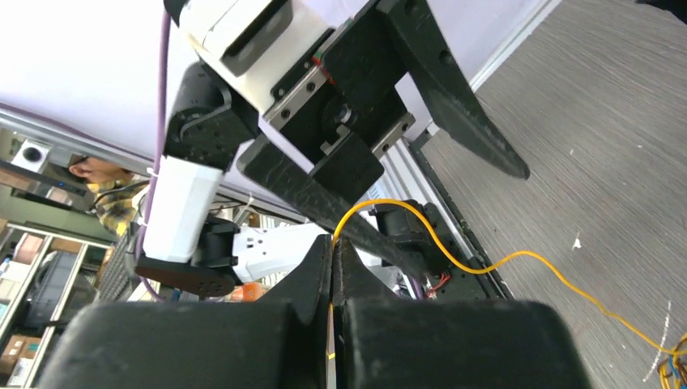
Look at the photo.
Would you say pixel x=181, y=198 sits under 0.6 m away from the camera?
yep

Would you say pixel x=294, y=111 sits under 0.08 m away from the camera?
nope

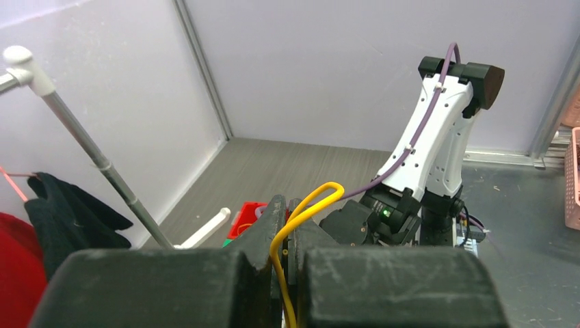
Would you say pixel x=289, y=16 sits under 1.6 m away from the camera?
yep

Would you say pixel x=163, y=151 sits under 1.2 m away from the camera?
yep

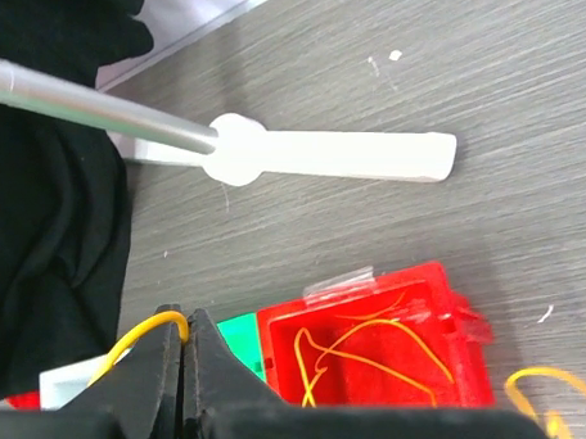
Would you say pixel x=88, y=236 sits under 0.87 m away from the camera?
yep

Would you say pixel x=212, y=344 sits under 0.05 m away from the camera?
nope

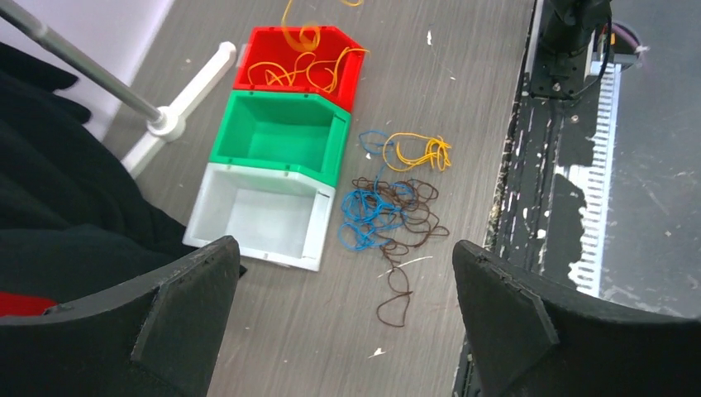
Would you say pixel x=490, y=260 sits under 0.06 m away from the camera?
nope

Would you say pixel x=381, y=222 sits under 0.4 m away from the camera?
nope

